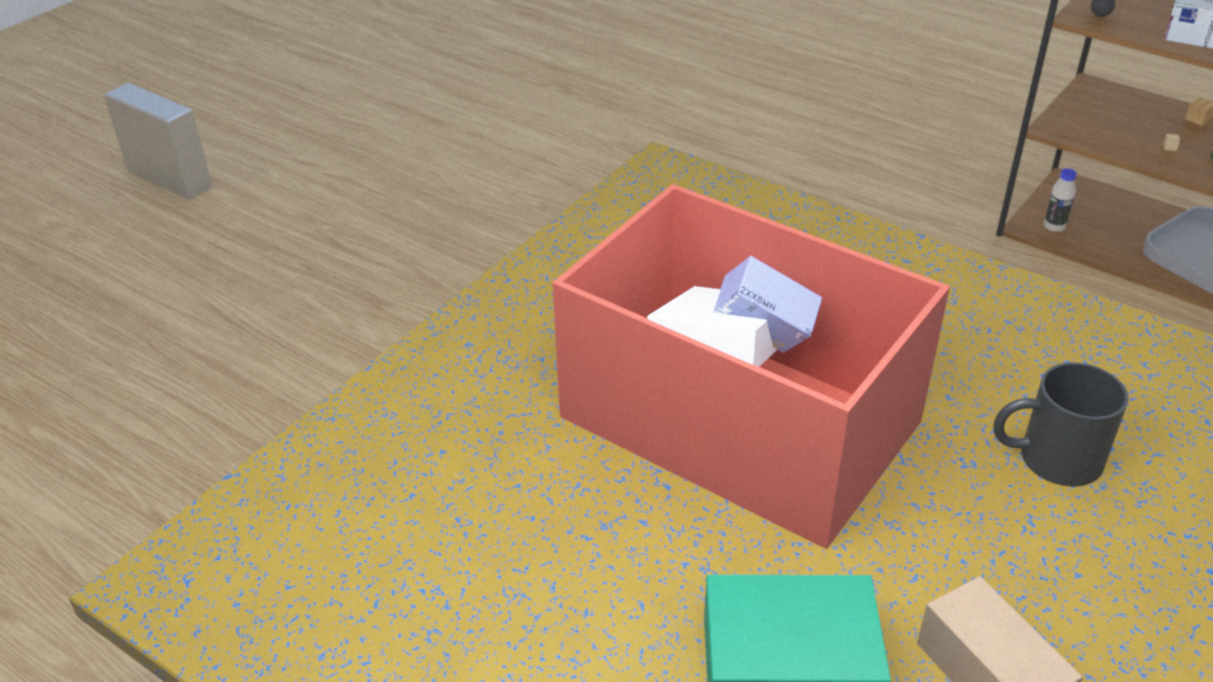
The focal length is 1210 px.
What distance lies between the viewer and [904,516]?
3.644 feet

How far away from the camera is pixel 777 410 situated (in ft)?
3.352

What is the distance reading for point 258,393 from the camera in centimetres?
223.8

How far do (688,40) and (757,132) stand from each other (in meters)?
0.511

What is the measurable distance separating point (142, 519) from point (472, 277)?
2.683 ft

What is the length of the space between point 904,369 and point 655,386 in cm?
22.2

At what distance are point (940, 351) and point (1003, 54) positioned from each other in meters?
2.187

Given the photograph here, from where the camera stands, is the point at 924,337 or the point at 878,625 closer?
the point at 878,625

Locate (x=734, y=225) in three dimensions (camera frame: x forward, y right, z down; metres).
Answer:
(1.203, 0.128, -0.114)

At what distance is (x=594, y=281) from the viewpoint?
3.807 ft

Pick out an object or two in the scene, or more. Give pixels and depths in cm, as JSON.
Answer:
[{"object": "box", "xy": [769, 302], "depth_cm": 110.7}]

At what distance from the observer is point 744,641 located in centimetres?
93.6

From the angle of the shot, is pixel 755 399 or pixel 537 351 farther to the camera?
pixel 537 351

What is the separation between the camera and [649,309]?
1.281 m

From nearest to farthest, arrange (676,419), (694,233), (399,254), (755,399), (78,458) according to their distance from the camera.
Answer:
(755,399) < (676,419) < (694,233) < (78,458) < (399,254)

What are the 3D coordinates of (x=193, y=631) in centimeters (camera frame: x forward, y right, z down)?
(102.5, -34.9, 24.6)

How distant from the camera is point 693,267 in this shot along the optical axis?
1.270 meters

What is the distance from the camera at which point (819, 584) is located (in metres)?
0.977
